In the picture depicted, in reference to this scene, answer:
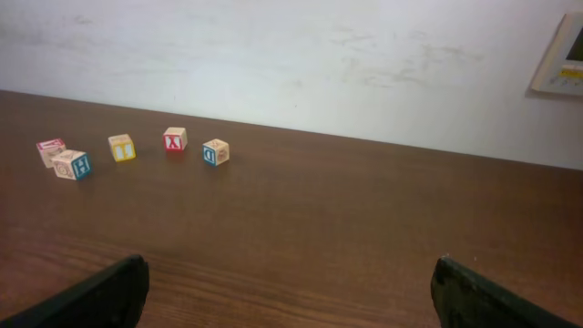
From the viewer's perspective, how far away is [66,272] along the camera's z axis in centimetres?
28.3

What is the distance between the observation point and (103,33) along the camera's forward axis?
0.611 m

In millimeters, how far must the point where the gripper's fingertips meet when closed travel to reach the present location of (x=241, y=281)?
220

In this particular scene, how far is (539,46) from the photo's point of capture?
50.5 centimetres

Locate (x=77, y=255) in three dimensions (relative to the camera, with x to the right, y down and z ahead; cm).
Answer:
(-21.8, 9.6, 30.3)

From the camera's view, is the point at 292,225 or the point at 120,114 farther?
the point at 120,114

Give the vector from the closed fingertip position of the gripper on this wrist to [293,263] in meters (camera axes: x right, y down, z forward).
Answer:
(0.005, 0.074, 0.224)

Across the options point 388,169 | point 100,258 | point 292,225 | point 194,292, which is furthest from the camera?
point 388,169

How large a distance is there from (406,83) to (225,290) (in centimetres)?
49.2

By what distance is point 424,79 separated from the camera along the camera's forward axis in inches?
22.08

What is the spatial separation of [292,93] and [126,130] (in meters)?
0.336

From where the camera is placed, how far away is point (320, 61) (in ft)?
1.891

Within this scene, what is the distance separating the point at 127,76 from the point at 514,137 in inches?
32.21

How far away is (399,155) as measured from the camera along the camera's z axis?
1.901 ft

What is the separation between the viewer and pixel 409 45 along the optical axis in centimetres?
53.8

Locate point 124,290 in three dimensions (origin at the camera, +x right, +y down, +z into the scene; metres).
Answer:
(-0.046, 0.036, 0.082)

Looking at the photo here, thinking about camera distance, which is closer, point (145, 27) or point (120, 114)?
point (145, 27)

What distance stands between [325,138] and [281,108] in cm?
11.6

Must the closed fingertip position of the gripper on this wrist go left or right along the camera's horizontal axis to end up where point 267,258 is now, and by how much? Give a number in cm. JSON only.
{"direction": "left", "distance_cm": 2.3}

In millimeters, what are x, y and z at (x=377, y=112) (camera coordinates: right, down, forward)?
(182, -103, 605)

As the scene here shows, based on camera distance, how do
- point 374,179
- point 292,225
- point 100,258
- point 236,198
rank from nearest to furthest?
point 100,258
point 292,225
point 236,198
point 374,179

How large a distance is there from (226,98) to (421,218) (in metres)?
0.450

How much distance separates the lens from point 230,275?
298 millimetres

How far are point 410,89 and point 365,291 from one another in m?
0.420

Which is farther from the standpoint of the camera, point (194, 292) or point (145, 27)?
point (145, 27)

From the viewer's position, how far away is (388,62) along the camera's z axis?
557 mm

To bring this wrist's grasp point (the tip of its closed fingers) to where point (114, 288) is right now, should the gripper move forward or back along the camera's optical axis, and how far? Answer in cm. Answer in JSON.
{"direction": "back", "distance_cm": 1.8}
